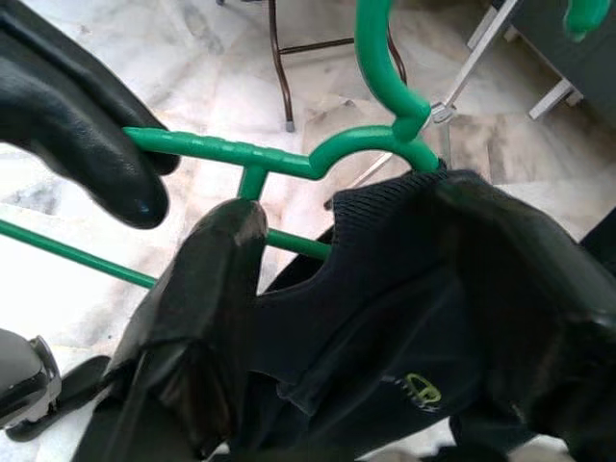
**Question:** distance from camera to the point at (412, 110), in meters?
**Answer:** 0.096 m

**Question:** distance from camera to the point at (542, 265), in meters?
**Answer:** 0.064 m

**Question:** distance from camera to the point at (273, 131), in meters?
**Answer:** 1.125 m

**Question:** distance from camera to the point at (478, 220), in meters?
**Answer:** 0.077 m

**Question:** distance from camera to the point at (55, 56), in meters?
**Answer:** 0.118 m

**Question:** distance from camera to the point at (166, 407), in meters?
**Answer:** 0.062 m

